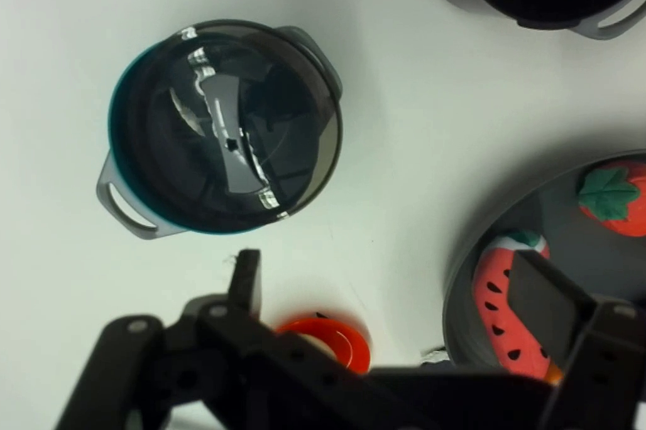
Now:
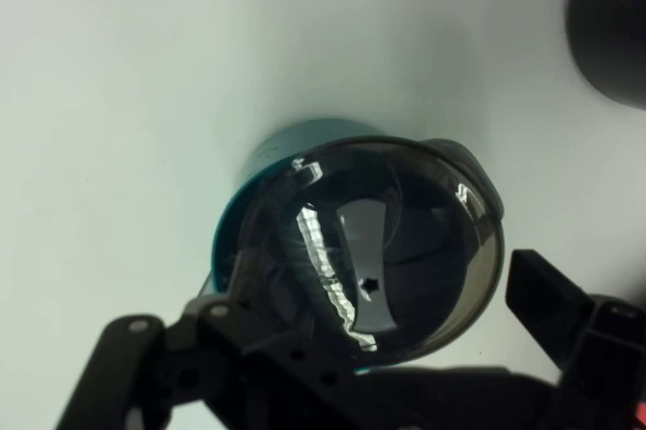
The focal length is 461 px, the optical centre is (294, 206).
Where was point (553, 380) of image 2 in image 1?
[436, 271]
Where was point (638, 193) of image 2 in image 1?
[498, 100]
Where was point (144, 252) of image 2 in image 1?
[70, 153]
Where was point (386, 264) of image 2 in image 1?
[249, 134]
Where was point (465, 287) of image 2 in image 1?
[317, 156]
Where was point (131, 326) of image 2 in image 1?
on the gripper
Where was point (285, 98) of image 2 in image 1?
[186, 7]
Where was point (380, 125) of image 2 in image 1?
hidden
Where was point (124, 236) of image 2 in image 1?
[50, 138]
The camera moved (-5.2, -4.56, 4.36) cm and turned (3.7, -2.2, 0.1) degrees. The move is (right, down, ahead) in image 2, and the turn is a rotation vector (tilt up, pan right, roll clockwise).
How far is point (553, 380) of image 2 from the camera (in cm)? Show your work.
Match in image 1: (436, 271)
Lens distortion: small
Without the rotation = (436, 271) rotated by (-3.7, 2.2, -0.1) degrees = (458, 302)
Parallax in x = 458 - 553 = -95 px
Pixels from centre = 458 - 294 = 164 px
Depth = (focal length * move right - pixels from centre * move ahead) / parallax = (461 * (-5.2) - 164 * 4.36) / (-95) = (-2397.2 - 715.04) / (-95) = -3112.24 / (-95) = 32.8 cm
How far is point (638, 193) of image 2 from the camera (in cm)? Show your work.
Match in image 1: (498, 100)
Lens distortion: small
Without the rotation = (498, 100) rotated by (-3.7, 2.2, -0.1) degrees = (517, 129)
Parallax in x = 517 - 638 = -121 px
Pixels from centre = 517 - 294 = 223 px
Depth = (focal length * move right - pixels from centre * move ahead) / parallax = (461 * (-5.2) - 223 * 4.36) / (-121) = (-2397.2 - 972.28) / (-121) = -3369.48 / (-121) = 27.8 cm
